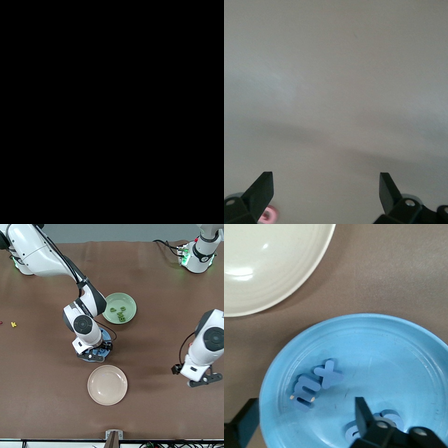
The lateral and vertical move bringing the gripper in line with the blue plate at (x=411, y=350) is 3.9 inches to the right and 1.8 inches up.
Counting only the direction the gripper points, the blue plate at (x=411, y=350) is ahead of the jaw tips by 0.4 inches.
